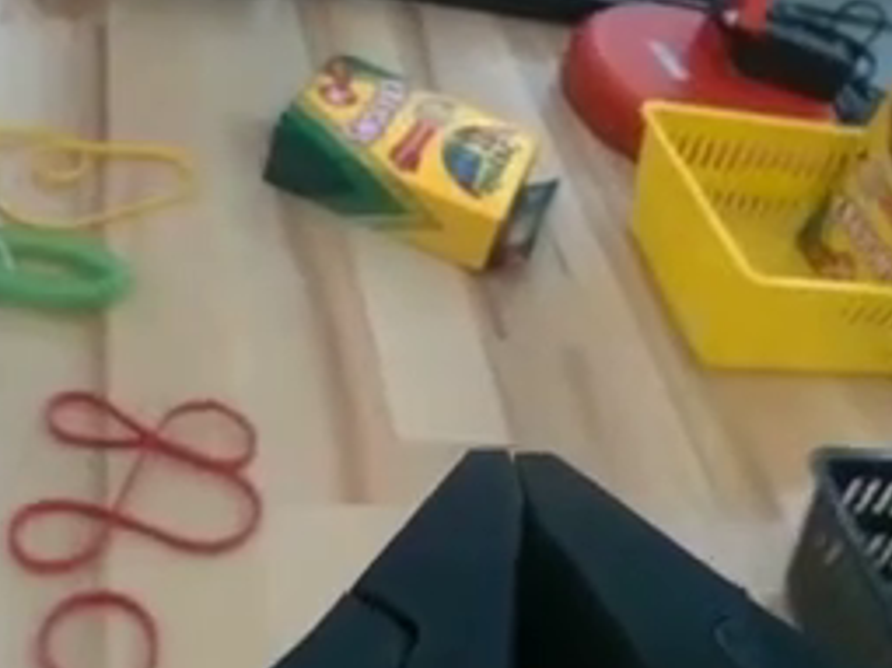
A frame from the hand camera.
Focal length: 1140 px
What's the distance between the yellow-and-green crayon box at pixel x=386, y=152 and the yellow bin at pixel x=736, y=169?
a. 23 inches b. 12 inches c. 44 inches d. 6 inches
Answer: d. 6 inches
Give me the longest visible dimension of the yellow-and-green crayon box at pixel x=386, y=152.
a. 4 inches b. 7 inches
Answer: a. 4 inches
